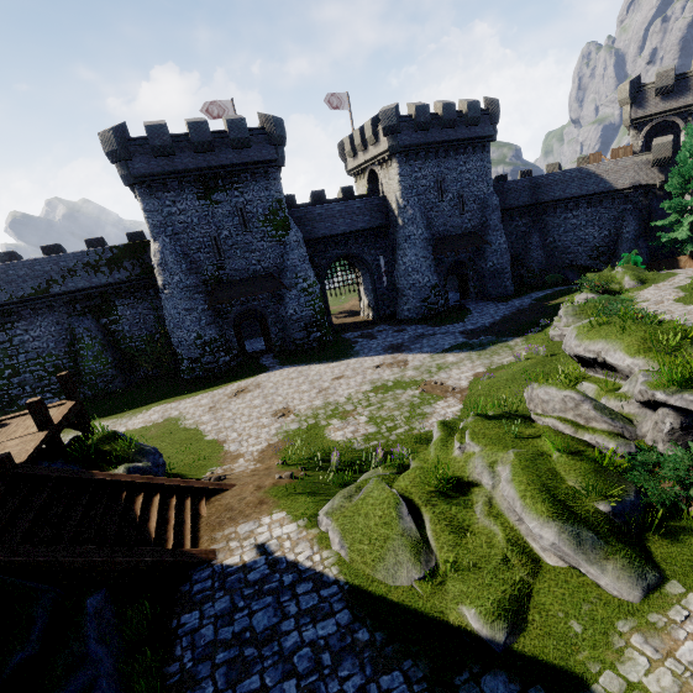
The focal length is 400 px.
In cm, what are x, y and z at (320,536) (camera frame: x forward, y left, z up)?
(858, 56, -417)

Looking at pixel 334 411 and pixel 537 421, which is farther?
pixel 334 411

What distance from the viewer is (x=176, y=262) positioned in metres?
28.8

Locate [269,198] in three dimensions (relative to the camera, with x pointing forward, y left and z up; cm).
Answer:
(3055, 572, 1118)

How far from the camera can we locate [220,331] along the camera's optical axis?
1223 inches

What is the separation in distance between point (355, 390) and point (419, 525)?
13.4m

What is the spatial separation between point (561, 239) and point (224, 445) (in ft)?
126

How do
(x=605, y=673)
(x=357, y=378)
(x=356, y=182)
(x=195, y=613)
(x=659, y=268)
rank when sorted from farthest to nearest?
1. (x=356, y=182)
2. (x=659, y=268)
3. (x=357, y=378)
4. (x=195, y=613)
5. (x=605, y=673)

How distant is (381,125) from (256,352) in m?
21.0

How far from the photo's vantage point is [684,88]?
3354 cm

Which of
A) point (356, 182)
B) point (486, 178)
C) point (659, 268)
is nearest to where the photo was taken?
point (659, 268)

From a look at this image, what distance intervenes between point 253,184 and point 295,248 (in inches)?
213

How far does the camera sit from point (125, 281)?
101 ft

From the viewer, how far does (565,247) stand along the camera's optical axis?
3996cm

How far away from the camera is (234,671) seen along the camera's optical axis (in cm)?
614

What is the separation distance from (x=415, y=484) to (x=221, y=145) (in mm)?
27808

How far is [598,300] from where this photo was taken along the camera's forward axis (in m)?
20.0

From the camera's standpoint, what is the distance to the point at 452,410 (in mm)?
16976

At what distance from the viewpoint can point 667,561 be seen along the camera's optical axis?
6.10m

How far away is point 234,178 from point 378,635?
29.9 metres

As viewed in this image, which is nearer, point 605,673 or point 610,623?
point 605,673

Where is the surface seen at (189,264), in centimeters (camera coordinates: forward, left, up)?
(2947, 1131, 588)

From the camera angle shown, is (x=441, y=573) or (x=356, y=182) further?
(x=356, y=182)
